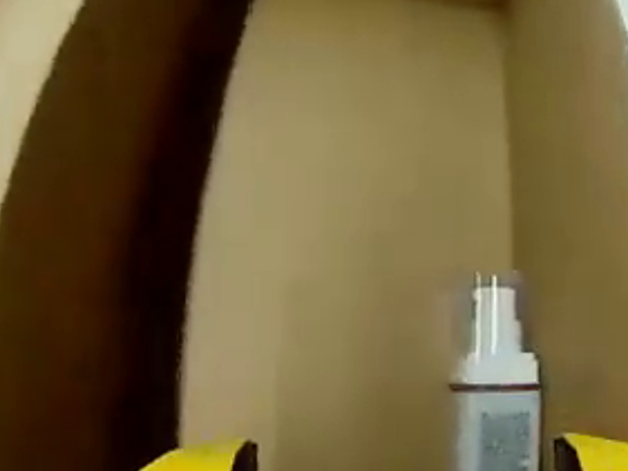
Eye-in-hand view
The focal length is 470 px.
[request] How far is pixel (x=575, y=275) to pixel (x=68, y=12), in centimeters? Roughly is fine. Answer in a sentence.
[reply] The distance separating pixel (x=575, y=275) and pixel (x=68, y=12) is roughly 17 cm.
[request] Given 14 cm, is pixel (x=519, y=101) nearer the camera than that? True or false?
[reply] False
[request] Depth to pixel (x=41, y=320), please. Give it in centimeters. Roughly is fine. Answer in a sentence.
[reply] Seen from the camera, pixel (x=41, y=320) lies at a depth of 11 cm.
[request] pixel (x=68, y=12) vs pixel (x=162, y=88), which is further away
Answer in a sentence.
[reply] Of pixel (x=68, y=12) and pixel (x=162, y=88), the camera is farther from pixel (x=162, y=88).
